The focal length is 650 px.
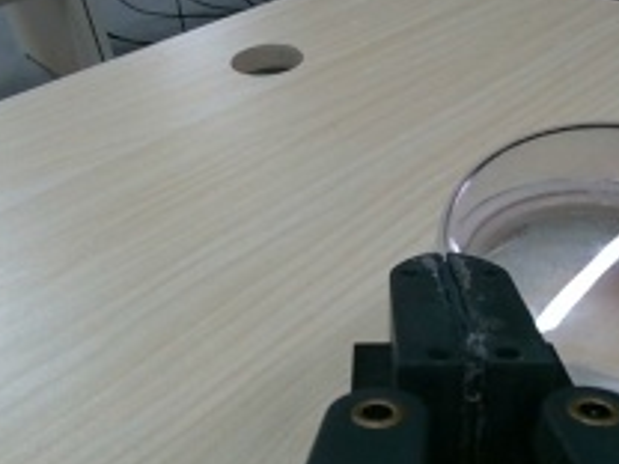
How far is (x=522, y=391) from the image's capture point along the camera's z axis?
3.04 inches

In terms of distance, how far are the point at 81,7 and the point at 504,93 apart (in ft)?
4.46

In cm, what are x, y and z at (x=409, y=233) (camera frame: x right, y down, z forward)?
(4.7, 0.1, 30.1)

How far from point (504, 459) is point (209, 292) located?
21.5cm

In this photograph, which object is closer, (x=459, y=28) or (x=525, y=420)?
(x=525, y=420)

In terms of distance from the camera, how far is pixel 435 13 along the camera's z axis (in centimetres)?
50.3

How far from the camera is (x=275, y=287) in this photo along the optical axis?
0.926 feet

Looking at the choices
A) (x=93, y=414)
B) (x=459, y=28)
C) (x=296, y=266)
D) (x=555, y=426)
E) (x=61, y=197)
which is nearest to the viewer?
(x=555, y=426)

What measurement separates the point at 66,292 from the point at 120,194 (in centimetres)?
7.0

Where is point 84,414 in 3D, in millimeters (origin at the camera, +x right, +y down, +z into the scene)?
(-80, 66, 240)

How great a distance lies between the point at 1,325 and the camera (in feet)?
0.92

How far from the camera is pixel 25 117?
41.4 cm

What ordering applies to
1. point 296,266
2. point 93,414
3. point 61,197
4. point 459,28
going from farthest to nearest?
point 459,28 > point 61,197 > point 296,266 > point 93,414

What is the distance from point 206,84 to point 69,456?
0.27m

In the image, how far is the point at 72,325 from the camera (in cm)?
27.5

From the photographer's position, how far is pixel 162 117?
0.40 metres

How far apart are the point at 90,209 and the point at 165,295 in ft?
0.26

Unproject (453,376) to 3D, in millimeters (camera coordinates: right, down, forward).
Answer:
(18, 18, 78)

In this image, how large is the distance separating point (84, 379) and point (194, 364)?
0.134 ft

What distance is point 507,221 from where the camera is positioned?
15.9cm

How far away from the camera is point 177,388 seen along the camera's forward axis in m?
0.24

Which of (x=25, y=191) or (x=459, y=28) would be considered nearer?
(x=25, y=191)

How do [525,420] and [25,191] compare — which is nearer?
[525,420]
